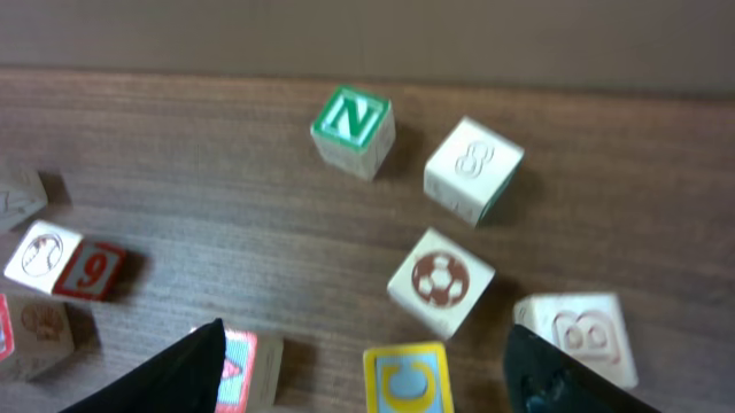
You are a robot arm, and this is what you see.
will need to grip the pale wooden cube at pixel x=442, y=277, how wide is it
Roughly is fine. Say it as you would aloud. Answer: Thirty millimetres.
